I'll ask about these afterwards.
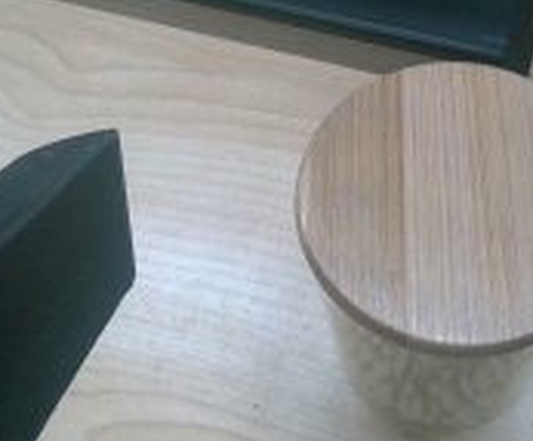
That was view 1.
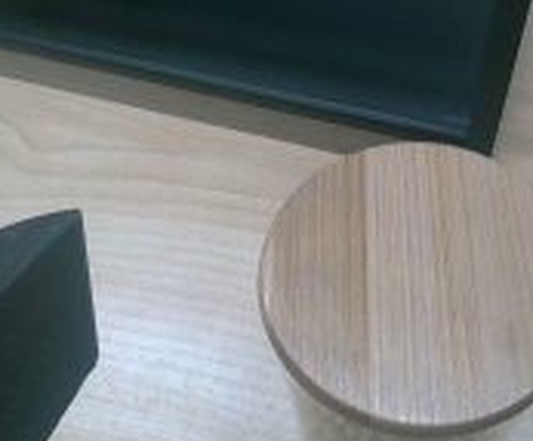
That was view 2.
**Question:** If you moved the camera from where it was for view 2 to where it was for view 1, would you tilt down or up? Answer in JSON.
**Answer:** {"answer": "down"}

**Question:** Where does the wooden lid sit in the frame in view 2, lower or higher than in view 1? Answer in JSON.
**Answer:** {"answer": "lower"}

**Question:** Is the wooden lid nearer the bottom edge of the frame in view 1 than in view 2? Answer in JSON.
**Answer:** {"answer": "no"}

